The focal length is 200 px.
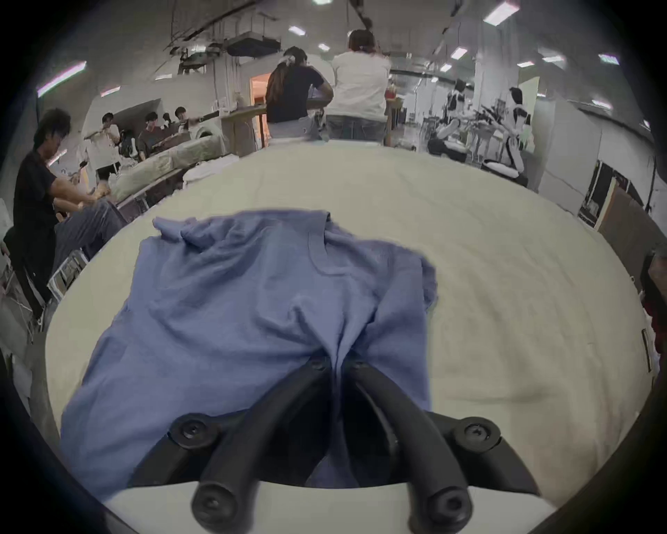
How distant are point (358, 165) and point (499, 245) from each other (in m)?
0.378

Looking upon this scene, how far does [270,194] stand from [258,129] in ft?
7.766

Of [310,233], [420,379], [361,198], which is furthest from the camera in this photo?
[361,198]

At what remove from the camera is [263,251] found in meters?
0.195

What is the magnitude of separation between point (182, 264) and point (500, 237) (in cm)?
43.4

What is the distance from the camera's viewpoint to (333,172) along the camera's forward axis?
0.410 metres

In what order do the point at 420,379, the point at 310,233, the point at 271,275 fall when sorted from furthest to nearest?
the point at 310,233
the point at 271,275
the point at 420,379

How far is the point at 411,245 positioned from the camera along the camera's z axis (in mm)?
214

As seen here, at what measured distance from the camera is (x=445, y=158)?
65.3 cm

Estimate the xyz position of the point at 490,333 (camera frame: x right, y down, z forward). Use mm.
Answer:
(134, 57, 130)

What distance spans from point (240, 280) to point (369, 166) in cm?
42.8

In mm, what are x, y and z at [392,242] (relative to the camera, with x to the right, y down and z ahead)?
(67, -28, 218)

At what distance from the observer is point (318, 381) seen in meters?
0.081

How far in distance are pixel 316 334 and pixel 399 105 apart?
1.713m

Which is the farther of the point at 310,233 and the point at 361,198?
the point at 361,198

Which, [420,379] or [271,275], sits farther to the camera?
[271,275]

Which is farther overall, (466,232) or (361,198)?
(361,198)

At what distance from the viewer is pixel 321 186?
0.348 m

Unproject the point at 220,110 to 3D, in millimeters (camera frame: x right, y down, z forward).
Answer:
(-1166, -1611, 1379)

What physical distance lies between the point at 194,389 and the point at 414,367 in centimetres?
14.7

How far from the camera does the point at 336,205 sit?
28.6cm

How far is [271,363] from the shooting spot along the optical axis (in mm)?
115

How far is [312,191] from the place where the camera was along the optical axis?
32.9 centimetres
